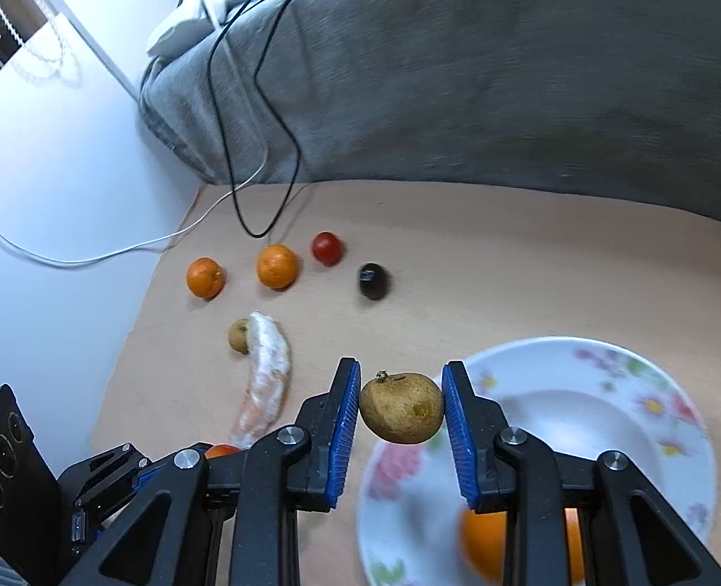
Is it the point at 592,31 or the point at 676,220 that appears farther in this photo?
the point at 676,220

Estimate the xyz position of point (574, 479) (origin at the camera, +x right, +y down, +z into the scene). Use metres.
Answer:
(0.049, 0.045, 0.062)

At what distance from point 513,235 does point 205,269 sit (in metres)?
0.282

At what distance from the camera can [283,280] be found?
0.285m

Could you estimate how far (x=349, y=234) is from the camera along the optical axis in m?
0.291

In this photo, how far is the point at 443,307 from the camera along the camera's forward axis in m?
0.220

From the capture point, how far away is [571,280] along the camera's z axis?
0.186 metres

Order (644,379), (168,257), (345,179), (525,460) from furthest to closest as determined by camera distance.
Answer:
1. (168,257)
2. (345,179)
3. (644,379)
4. (525,460)

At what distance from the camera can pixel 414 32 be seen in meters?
0.155

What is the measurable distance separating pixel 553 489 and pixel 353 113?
0.263 m

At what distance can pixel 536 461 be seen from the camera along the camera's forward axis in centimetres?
6.4

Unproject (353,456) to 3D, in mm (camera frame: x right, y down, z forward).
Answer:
(-6, 102, 200)

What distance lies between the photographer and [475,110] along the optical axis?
0.191 m

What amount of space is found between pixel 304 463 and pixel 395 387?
0.146 ft

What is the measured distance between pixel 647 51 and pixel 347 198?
27.0 cm

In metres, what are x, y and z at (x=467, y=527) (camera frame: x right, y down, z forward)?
(0.040, 0.095, 0.111)

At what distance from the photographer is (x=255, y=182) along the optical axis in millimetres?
415

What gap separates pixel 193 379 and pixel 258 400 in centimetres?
11.2

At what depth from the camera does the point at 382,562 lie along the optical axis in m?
0.138

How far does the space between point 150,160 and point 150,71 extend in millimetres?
126

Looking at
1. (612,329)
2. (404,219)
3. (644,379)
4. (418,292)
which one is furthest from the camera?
(404,219)

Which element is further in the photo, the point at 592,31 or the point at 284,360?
the point at 284,360

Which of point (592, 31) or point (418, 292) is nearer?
point (592, 31)
